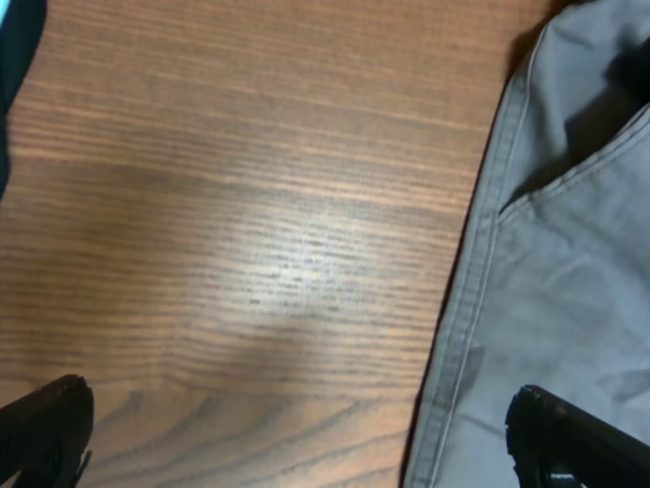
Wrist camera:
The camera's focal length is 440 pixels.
the spot at pixel (396, 109) z-depth	0.211 m
depth reading for the spot at pixel (106, 153)	0.176 m
depth order the spot at pixel (454, 153) vs the spot at pixel (205, 124) - farther	the spot at pixel (454, 153)
the spot at pixel (619, 281) depth (from camera)	0.237 m
depth of the spot at pixel (447, 433)	0.208 m
the spot at pixel (287, 56) z-depth	0.199 m
Euclidean the spot at pixel (619, 281)–the spot at pixel (205, 124)	0.224 m
the spot at pixel (396, 109) to the spot at pixel (447, 433) straight line	0.154 m
